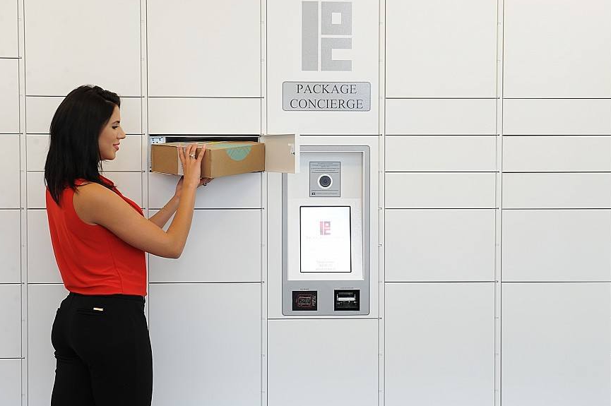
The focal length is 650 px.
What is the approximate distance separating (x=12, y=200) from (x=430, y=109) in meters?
2.09

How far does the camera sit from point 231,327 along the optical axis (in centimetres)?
322

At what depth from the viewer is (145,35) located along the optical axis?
10.4 ft

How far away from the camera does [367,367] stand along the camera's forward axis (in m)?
3.24

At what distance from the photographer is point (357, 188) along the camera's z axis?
3.24 m

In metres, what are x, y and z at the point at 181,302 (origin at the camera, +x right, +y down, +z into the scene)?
(-0.62, 0.49, 3.22)

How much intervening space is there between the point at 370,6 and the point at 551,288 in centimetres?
168

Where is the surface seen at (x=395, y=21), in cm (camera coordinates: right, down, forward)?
(44, -89, 318)

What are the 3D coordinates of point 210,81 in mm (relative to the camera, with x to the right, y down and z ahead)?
(-466, -594, 3181)

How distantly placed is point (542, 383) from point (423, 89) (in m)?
1.60

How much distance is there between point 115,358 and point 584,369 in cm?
229

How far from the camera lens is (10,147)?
3.17 meters

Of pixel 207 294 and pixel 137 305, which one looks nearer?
pixel 137 305

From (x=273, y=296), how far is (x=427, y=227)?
33.2 inches

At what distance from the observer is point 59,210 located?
247 cm

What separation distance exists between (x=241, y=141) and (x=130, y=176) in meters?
0.57

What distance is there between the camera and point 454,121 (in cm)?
320

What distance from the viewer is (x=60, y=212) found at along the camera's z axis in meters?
2.47

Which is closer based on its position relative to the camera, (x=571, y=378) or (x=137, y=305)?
(x=137, y=305)

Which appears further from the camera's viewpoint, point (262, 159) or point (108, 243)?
point (262, 159)

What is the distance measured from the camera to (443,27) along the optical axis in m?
3.18
